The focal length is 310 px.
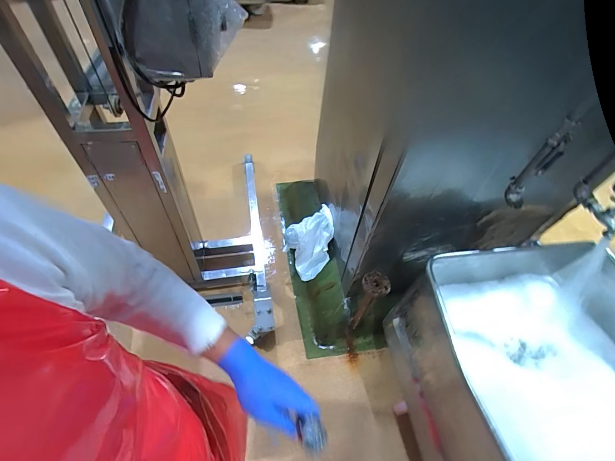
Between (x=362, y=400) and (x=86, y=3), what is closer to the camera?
(x=86, y=3)

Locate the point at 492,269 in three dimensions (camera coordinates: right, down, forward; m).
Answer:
(0.626, 0.131, 1.063)

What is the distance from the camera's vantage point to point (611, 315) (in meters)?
1.001

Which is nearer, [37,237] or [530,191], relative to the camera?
[37,237]

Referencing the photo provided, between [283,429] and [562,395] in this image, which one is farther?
[562,395]

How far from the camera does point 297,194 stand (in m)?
1.883

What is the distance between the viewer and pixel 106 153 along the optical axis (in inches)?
33.56

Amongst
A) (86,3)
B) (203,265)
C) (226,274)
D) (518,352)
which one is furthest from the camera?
(203,265)

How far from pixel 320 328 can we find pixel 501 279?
74.1 cm

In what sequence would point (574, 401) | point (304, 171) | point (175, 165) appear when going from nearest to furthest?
point (574, 401) < point (175, 165) < point (304, 171)

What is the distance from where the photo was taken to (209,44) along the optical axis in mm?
638

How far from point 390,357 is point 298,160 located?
4.063ft

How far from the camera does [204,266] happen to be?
1.644 metres

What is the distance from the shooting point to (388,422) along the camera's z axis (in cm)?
128.7

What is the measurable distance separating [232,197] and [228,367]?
148.8 cm

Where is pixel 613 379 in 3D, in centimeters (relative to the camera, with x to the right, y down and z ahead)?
(88.4, 43.2, 90.8)

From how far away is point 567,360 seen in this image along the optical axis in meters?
0.984

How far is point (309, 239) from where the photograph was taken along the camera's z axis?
144.4 centimetres

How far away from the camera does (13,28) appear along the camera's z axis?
0.612 meters

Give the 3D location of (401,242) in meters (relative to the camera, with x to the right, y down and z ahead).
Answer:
(0.330, 0.042, 1.107)

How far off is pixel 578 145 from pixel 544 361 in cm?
67.4

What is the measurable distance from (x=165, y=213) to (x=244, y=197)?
82.4cm

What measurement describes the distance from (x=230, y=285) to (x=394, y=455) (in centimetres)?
98.5
